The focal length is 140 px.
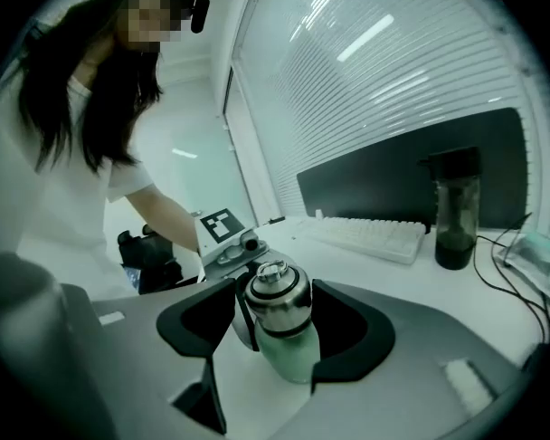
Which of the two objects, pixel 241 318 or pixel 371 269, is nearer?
pixel 241 318

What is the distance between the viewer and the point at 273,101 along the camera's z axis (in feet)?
2.175

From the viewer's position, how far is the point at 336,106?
0.383 meters

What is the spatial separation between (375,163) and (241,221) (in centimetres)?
39.8

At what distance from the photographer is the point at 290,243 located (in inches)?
20.04

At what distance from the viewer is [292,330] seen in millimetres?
75

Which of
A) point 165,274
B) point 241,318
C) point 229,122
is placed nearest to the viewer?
point 241,318

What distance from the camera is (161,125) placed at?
4.441 ft

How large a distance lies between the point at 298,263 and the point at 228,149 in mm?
1907

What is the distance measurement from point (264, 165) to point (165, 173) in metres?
1.486

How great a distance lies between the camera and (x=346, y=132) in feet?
1.325

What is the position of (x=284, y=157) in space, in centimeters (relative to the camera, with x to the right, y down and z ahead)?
(6.0, -39.1, 79.8)

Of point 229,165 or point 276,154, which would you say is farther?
point 229,165

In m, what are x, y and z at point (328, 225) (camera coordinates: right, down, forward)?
(0.200, 0.023, 0.488)

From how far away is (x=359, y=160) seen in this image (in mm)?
366

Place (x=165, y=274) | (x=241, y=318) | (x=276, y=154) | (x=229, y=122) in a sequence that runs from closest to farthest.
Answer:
(x=241, y=318), (x=276, y=154), (x=165, y=274), (x=229, y=122)

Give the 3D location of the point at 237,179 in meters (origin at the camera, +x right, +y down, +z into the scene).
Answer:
(-0.527, -0.564, 1.826)

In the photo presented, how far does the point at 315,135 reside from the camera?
53.2 centimetres

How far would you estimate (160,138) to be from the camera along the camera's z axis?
138.4 cm

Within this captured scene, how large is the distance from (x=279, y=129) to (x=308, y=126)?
0.834 ft

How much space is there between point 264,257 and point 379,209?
39.1cm

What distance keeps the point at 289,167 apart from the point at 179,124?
190.8cm

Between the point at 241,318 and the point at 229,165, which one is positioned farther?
the point at 229,165
